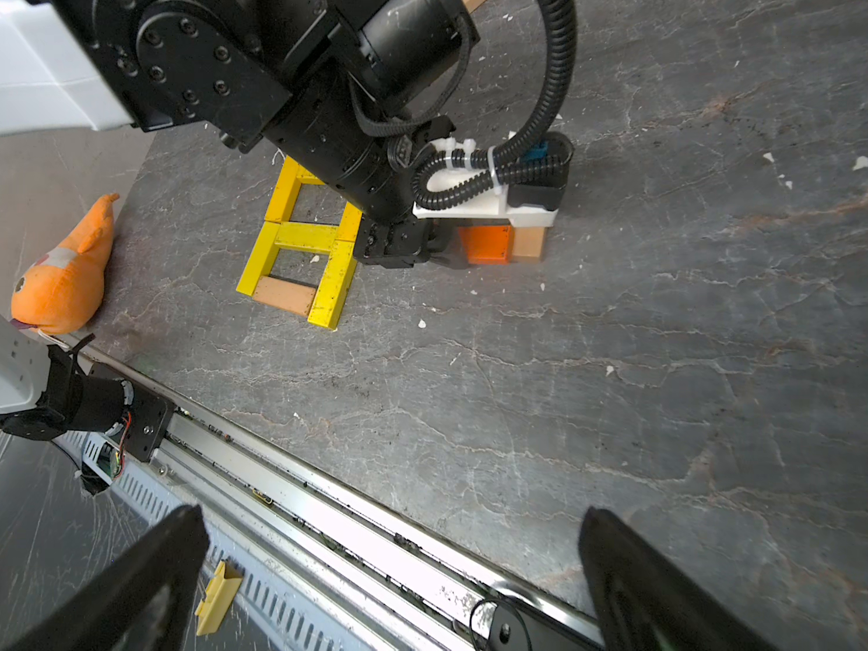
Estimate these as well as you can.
How distant is the yellow block near (330, 297) from the gripper fingertips? Reply in plain English.
=> The separation between the fingertips and the yellow block near (330, 297) measures 32.8 cm.
Hey, is the orange block near (485, 241) within 15 cm of your fingertips right now?
=> No.
